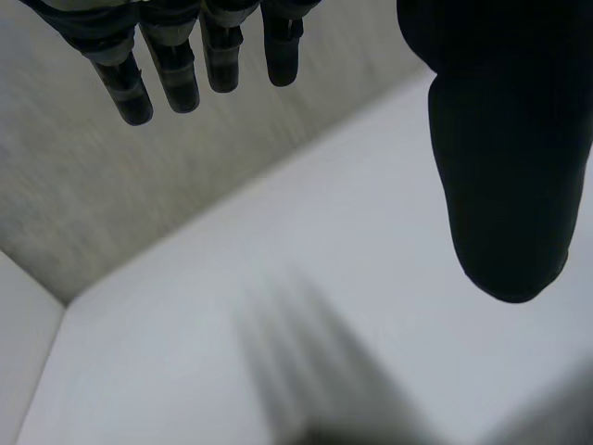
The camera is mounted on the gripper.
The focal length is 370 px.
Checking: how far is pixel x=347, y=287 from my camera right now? 0.399 meters
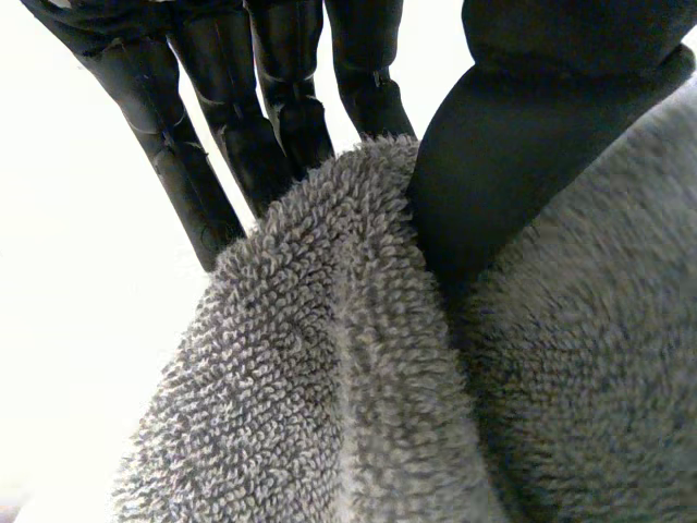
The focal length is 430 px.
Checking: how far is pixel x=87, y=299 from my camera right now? 0.598 meters
